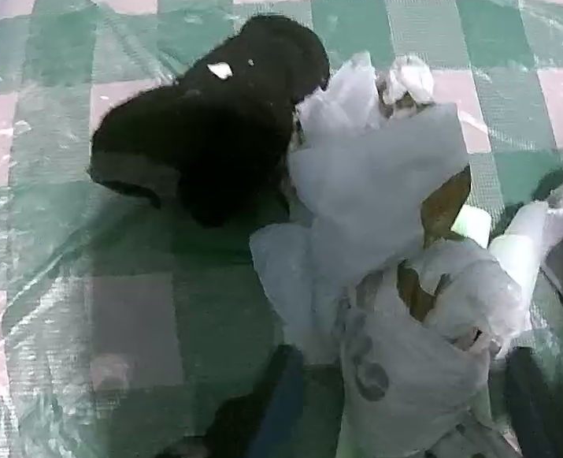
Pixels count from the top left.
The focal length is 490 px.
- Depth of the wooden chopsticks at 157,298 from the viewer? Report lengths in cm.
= not in frame
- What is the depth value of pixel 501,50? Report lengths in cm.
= 16.7
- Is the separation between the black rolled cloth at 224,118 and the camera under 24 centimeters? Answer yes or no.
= yes
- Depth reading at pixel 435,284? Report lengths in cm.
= 10.5
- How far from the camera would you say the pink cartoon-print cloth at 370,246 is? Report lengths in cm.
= not in frame
